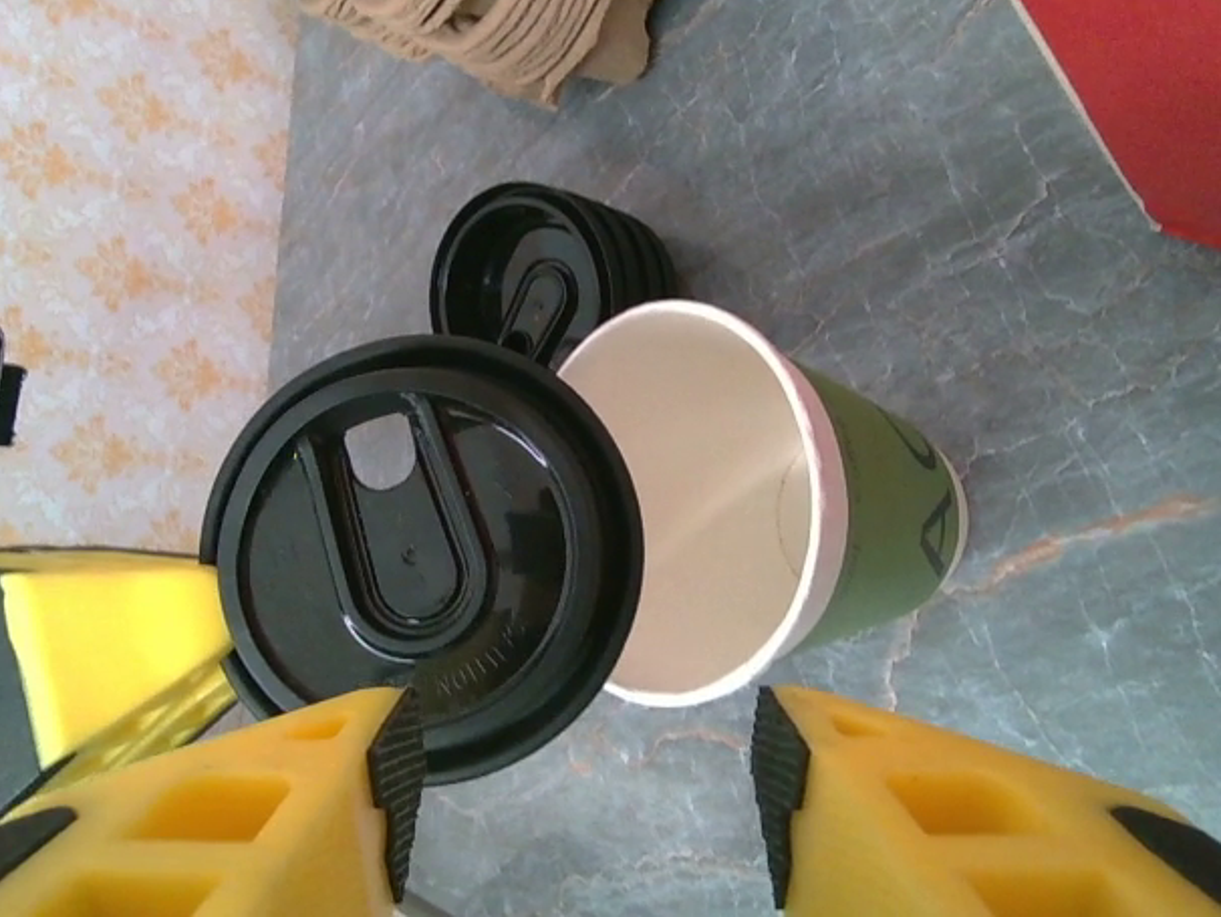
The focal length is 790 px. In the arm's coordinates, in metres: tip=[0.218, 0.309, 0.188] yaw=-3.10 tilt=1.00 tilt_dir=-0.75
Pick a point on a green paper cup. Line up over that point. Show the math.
Green paper cup: at (849, 514)
Going straight down, the gripper lands at: (1063, 640)
Gap right in the picture ≈ -0.006 m
Gap up in the picture ≈ 0.029 m
Picture right, in the arm's axes = (cos(yaw), sin(yaw)) = (cos(-3.10), sin(-3.10)) = (-0.999, -0.042)
Picture up, in the arm's axes = (-sin(yaw), cos(yaw)) = (0.042, -0.999)
Move = gap right * picture right + gap up * picture up = -0.006 * (-0.999, -0.042) + 0.029 * (0.042, -0.999) = (0.007, -0.029) m
Target = tip + move = (0.218, 0.309) + (0.007, -0.029) = (0.225, 0.280) m
Length of the move = sqrt(0.007^2 + (-0.029)^2) = 0.030 m
Already lined up (within 0.02 m)? 0.030 >= 0.02, so no
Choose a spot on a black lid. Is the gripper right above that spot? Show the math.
Black lid: at (416, 555)
Going straight down, the gripper lands at: (1063, 640)
Gap right in the picture ≈ -0.056 m
Gap up in the picture ≈ 0.021 m
Picture right, in the arm's axes = (cos(yaw), sin(yaw)) = (cos(-3.10), sin(-3.10)) = (-0.999, -0.042)
Picture up, in the arm's axes = (-sin(yaw), cos(yaw)) = (0.042, -0.999)
Move = gap right * picture right + gap up * picture up = -0.056 * (-0.999, -0.042) + 0.021 * (0.042, -0.999) = (0.057, -0.019) m
Target = tip + move = (0.218, 0.309) + (0.057, -0.019) = (0.275, 0.290) m
Length of the move = sqrt(0.057^2 + (-0.019)^2) = 0.060 m
Lined up (within 0.02 m)? 0.060 >= 0.02, so no
